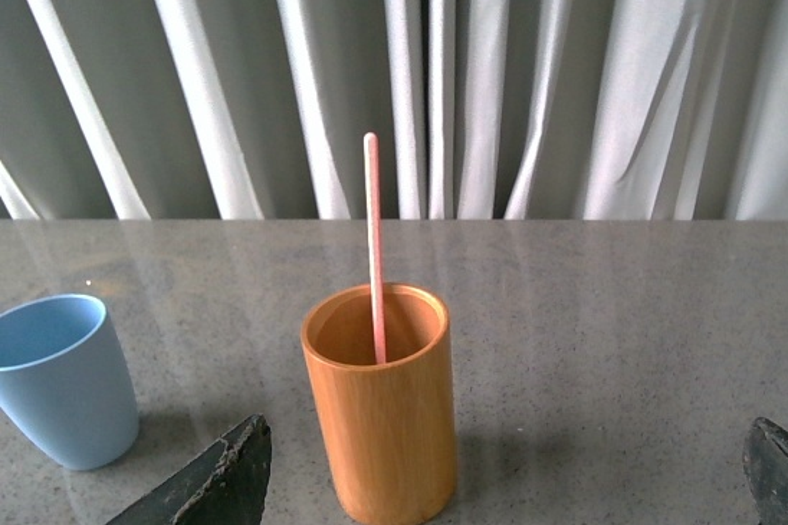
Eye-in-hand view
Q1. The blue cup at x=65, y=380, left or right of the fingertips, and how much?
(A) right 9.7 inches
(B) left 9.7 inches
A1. (B)

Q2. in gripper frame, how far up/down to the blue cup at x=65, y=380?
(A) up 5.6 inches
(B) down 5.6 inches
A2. (B)

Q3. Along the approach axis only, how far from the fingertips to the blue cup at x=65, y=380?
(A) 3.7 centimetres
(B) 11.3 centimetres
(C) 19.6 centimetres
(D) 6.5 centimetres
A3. (C)

